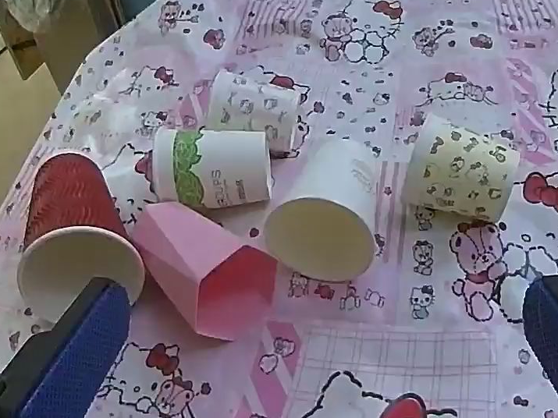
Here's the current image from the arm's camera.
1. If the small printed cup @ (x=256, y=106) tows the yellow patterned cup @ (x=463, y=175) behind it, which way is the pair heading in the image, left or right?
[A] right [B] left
B
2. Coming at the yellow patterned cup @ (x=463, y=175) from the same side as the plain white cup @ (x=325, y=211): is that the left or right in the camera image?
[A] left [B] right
A
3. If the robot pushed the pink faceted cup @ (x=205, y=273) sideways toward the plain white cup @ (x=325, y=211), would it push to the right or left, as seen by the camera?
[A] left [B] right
B
